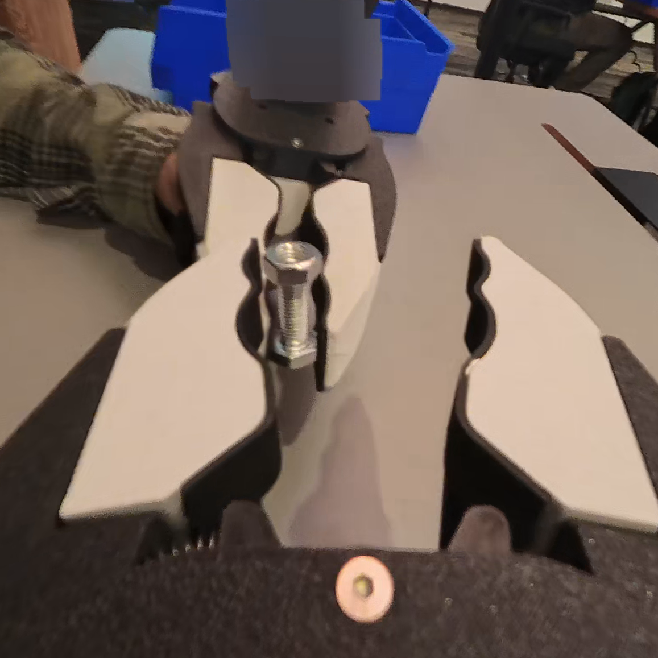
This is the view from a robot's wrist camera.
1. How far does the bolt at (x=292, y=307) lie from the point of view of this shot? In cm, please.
Its depth is about 15.3 cm.
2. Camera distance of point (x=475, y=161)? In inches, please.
19.2 in, roughly.
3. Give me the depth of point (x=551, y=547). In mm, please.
Approximately 66 mm.
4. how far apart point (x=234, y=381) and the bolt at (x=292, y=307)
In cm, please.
About 7.3 cm, straight-line.
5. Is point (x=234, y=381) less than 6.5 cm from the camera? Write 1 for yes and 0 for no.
0
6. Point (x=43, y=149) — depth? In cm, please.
Looks like 30.6 cm.
